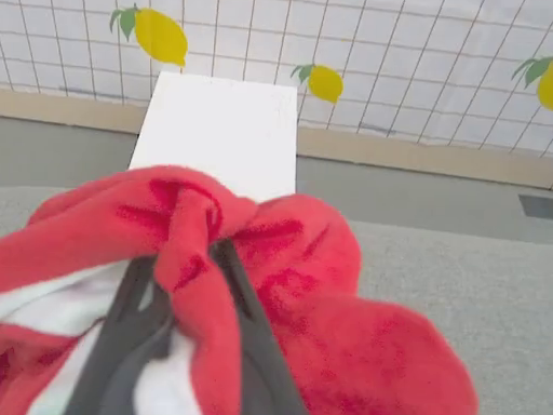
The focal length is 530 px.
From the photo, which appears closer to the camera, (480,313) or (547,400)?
(547,400)

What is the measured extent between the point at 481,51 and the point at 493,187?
275 millimetres

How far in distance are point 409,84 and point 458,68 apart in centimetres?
6.8

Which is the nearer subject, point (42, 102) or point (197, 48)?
point (197, 48)

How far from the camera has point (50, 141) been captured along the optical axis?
0.887 meters

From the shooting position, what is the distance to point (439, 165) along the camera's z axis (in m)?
0.973

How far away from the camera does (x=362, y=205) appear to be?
0.922 metres

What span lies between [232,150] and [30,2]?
386 mm

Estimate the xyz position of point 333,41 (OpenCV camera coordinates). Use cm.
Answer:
(7.9, -24.3, 79.4)

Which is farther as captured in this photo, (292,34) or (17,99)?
(17,99)

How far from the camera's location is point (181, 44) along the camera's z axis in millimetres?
796

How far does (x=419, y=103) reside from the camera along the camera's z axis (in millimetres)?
873

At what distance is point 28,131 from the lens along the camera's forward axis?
894 millimetres

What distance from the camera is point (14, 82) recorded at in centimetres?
84.5

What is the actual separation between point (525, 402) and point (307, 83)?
0.625 metres

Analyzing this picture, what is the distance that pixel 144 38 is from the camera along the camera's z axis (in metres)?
0.787

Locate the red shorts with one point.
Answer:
(374, 398)

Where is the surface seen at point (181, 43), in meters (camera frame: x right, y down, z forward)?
(-0.144, -0.254, 0.794)
